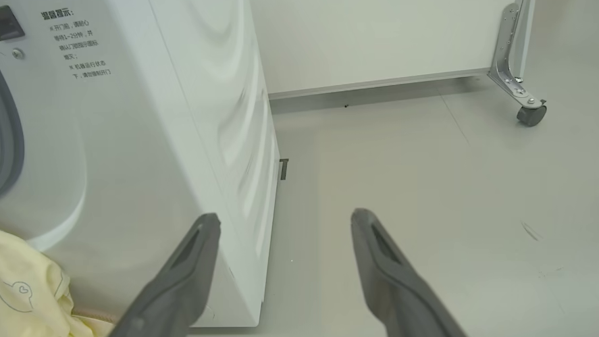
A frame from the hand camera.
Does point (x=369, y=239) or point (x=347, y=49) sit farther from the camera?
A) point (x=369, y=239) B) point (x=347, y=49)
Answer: B) point (x=347, y=49)
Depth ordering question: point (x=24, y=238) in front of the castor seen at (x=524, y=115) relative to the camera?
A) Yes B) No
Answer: A) Yes
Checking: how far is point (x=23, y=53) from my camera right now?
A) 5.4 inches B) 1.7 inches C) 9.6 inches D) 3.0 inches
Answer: C) 9.6 inches
